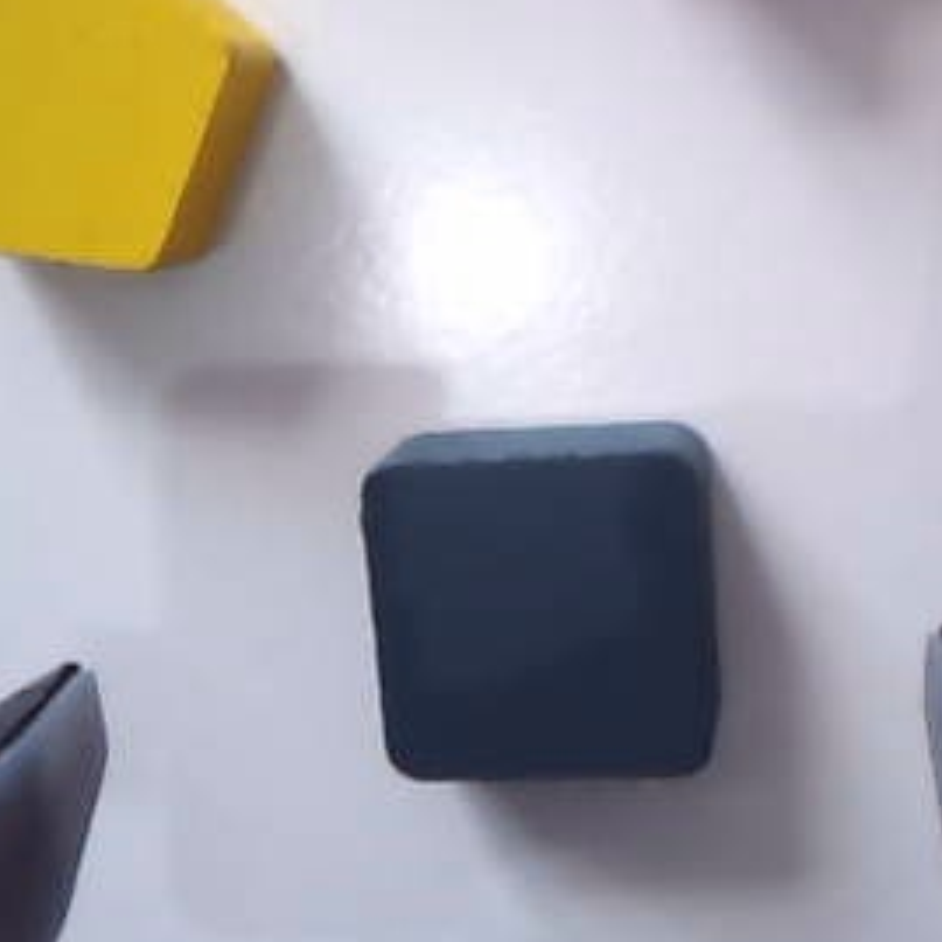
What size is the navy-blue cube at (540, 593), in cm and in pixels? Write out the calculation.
Real size ≈ 3.7 cm
Edges: (535, 431), (547, 774)
Size in the image = √((547 − 535)² + (774 − 431)²) = 343 px
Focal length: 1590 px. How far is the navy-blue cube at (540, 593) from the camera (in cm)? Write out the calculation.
Depth = focal length × real size / size in the image = 1590 × 3.7 / 343 = 17.2 cm
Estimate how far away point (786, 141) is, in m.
0.17
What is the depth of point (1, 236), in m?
0.17
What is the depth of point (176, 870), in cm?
20.1
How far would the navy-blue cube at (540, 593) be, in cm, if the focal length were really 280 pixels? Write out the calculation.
Depth = focal length × real size / size in the image = 280 × 3.7 / 343 = 3.0 cm
